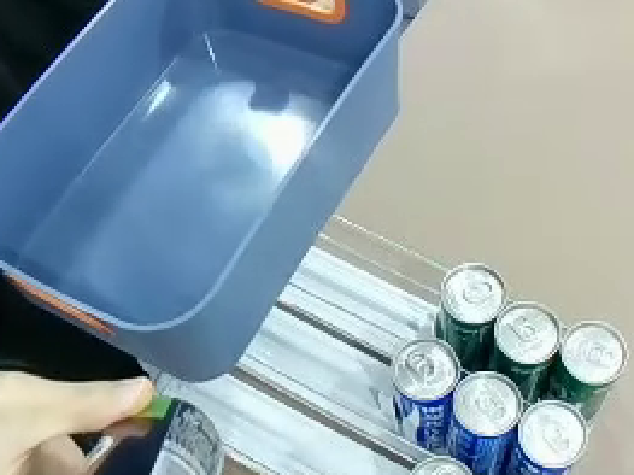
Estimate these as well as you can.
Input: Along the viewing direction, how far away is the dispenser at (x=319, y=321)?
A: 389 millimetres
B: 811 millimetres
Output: B
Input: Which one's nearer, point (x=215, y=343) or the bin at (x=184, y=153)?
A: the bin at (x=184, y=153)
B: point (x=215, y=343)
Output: B
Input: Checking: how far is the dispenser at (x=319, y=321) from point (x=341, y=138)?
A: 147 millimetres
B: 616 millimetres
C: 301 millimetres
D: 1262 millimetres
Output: C
